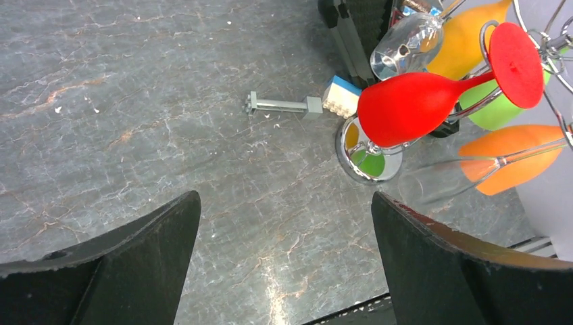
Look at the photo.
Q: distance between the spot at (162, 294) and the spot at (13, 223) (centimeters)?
Roughly 40.0 centimeters.
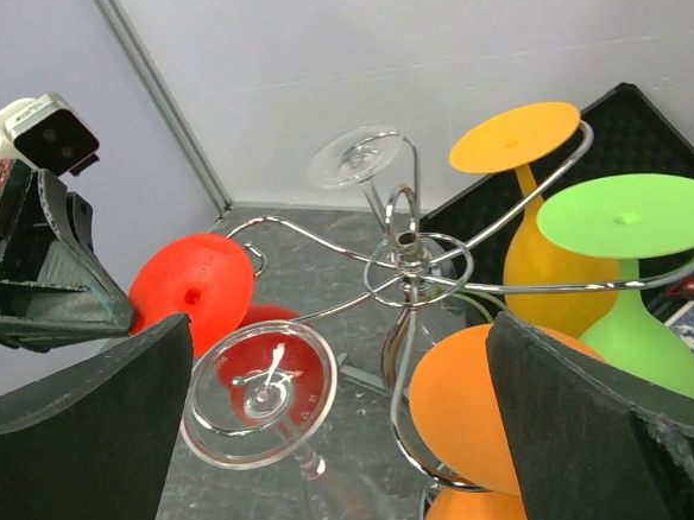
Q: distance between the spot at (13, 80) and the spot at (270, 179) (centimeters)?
Roughly 45.3 centimeters.
